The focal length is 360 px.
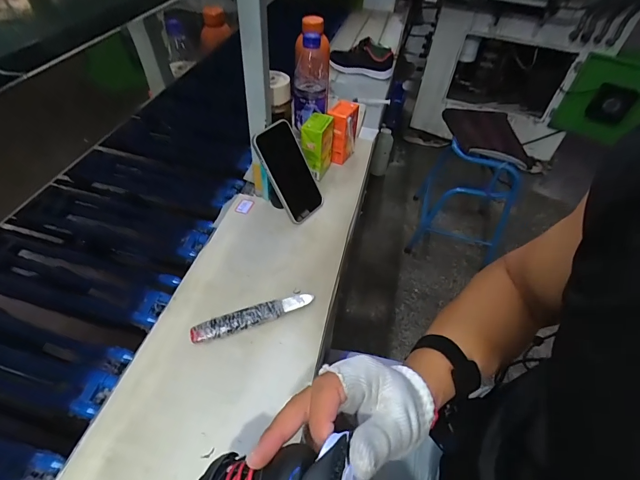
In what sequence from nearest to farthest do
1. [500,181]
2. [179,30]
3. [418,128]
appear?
[179,30], [500,181], [418,128]

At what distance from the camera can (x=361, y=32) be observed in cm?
132.2

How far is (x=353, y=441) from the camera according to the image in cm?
23.7

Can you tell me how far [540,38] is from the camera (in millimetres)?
1522

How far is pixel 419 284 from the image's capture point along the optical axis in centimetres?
141.0

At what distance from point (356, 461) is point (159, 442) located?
26.8 centimetres

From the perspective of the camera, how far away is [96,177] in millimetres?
737

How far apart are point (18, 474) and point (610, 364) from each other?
0.603 m

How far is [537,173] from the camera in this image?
190.2 centimetres

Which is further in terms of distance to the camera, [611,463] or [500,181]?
[500,181]

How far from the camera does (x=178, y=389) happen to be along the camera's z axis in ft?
1.391

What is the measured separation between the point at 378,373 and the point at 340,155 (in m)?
0.515

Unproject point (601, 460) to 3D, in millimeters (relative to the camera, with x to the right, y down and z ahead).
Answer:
(175, 137, 223)

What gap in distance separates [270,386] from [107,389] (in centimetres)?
23.4

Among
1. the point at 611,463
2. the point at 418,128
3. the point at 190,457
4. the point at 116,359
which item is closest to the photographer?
the point at 611,463

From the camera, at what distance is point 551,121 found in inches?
69.42

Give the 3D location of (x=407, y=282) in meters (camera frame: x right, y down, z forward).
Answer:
(0.347, 0.167, 1.414)

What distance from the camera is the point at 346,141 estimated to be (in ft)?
2.298

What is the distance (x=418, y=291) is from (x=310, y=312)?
97.9cm

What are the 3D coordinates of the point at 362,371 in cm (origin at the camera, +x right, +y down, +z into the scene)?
(3.3, 10.3, 28.0)

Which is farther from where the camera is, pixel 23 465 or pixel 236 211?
pixel 236 211
